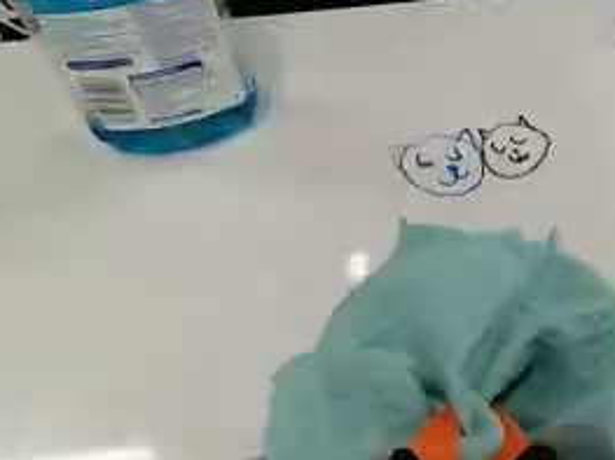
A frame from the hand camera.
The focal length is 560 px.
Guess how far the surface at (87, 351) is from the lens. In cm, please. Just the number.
33.0
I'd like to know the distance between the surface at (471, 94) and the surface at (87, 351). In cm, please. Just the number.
30.3
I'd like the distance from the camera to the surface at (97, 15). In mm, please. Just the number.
374
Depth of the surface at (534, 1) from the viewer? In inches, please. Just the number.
19.6
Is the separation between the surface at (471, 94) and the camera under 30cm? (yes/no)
No
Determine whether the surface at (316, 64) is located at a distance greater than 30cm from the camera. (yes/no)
Yes
